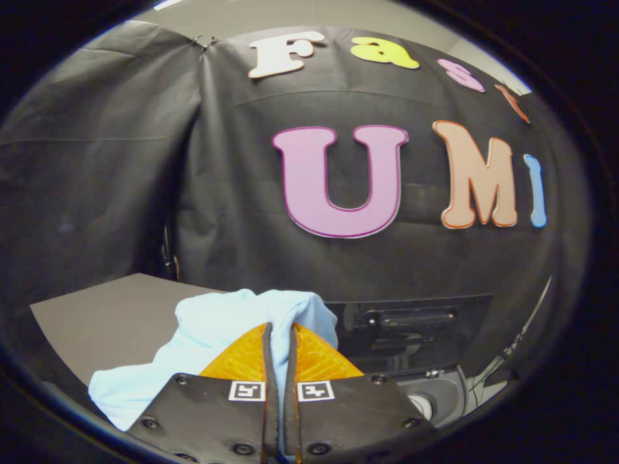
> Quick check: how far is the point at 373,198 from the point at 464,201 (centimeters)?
22.7 centimeters
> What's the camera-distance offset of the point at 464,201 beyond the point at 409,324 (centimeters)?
11.3 centimeters
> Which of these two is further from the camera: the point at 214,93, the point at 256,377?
The point at 214,93
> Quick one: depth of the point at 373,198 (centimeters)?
44.1 centimeters
